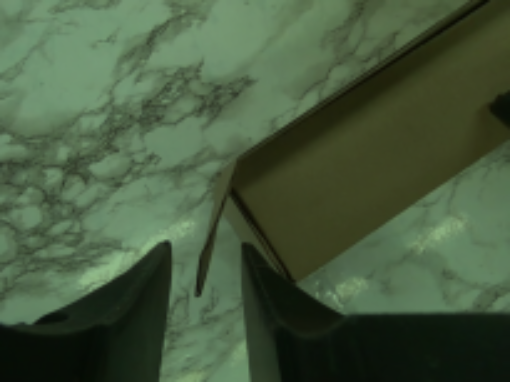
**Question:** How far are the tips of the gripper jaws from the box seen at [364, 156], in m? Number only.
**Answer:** 0.083

